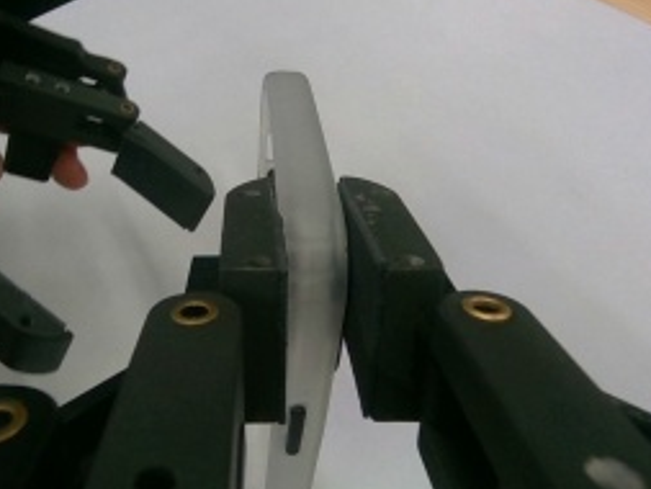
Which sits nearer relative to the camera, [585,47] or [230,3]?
[585,47]

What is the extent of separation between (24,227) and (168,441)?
0.318m

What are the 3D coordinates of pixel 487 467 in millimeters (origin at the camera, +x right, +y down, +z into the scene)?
(18, 25, 66)

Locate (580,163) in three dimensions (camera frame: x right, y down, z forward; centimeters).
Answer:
(13.1, -4.2, 30.3)

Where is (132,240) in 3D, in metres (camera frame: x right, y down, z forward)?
(-0.110, -0.002, 0.307)

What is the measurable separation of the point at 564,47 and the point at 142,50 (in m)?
0.292

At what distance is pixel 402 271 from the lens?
0.258ft

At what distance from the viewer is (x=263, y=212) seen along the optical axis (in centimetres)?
9.7

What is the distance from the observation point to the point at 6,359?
140 millimetres

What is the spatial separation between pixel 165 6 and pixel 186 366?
1.472 ft

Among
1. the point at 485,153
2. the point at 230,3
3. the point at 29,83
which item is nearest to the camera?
the point at 29,83

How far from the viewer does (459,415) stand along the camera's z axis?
0.235 feet

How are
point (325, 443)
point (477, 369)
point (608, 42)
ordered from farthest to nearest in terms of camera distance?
point (608, 42) > point (325, 443) > point (477, 369)

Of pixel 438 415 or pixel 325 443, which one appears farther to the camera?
pixel 325 443

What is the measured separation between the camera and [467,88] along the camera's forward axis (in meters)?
0.345

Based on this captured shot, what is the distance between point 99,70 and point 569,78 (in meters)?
0.266

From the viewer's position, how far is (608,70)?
34.0 cm

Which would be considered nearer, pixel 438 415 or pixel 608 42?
pixel 438 415

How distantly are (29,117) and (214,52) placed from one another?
232 millimetres

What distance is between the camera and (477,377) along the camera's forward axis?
65 mm

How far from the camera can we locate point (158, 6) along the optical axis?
44.5cm

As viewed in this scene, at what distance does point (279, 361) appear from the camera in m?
0.081

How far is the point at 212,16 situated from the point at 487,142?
0.787ft
